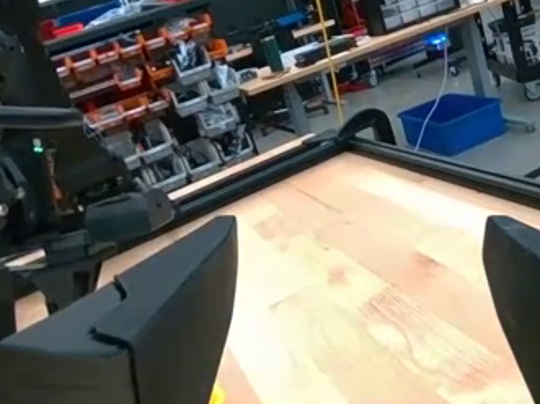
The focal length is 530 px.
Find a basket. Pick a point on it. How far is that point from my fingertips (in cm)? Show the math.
Where the fingertips would meet: at (358, 236), depth ≈ 10.9 cm
Basket: at (465, 124), depth ≈ 286.9 cm
Ahead = object depth − fingertip depth = 286.9 − 10.9 = 276.0 cm
Right of the fingertips ≈ 84.8 cm
Down from the fingertips ≈ -13.6 cm
Total distance = √(ahead² + right² + down²) = √(276.0² + 84.8² + (-13.6)²) = 289.1 cm
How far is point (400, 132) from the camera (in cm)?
337.4
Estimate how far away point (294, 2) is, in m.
4.762
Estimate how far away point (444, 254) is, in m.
0.468
